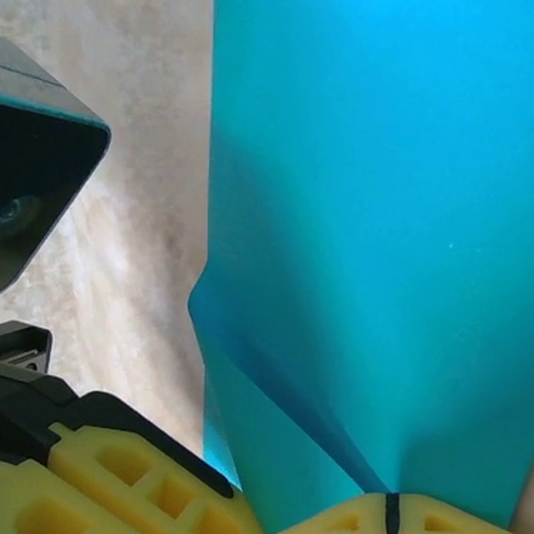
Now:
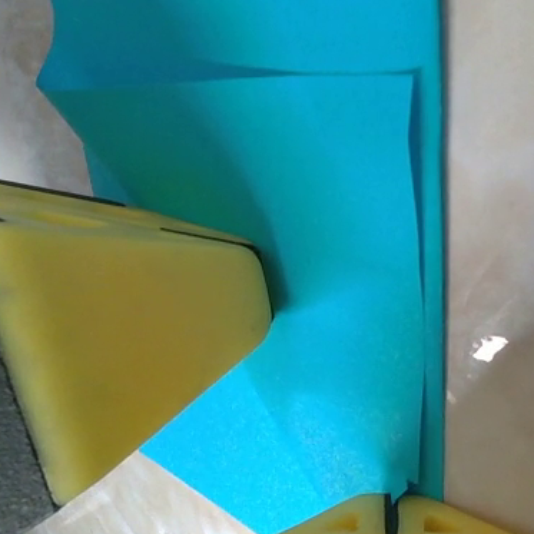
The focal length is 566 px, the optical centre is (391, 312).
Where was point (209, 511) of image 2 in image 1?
out of view
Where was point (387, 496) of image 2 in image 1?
on the gripper
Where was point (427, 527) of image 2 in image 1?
on the gripper
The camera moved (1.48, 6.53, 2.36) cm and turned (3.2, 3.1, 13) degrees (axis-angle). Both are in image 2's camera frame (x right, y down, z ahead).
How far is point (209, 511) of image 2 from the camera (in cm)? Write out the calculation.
In image 1: out of view, so can't triangulate
Estimated depth: about 14.6 cm
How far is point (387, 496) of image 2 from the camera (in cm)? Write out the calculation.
In image 1: it moves with the camera, so can't triangulate
Estimated depth: about 8.9 cm
